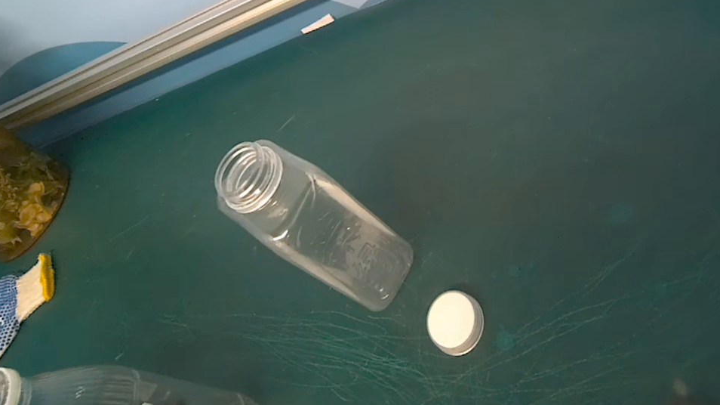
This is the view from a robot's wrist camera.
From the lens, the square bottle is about 33.7cm away.
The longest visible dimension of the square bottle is 16.1cm.
